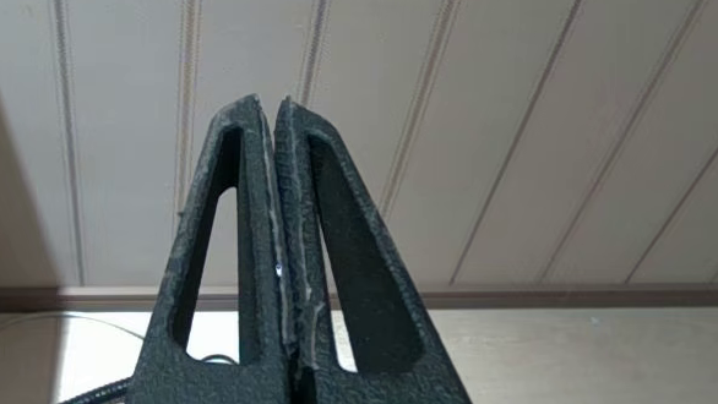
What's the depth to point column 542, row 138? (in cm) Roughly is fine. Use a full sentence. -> Point column 542, row 138 sits 88 cm from the camera.
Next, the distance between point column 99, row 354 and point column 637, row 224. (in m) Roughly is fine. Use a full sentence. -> The distance of point column 99, row 354 from point column 637, row 224 is about 0.66 m.
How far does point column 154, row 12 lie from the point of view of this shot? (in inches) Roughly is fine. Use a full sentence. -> Point column 154, row 12 lies at roughly 26 in from the camera.
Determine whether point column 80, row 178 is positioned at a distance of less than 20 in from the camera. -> no
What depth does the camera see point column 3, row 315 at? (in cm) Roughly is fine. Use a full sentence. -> Point column 3, row 315 has a depth from the camera of 96 cm.
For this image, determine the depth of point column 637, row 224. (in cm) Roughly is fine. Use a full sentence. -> Point column 637, row 224 is at a depth of 102 cm.
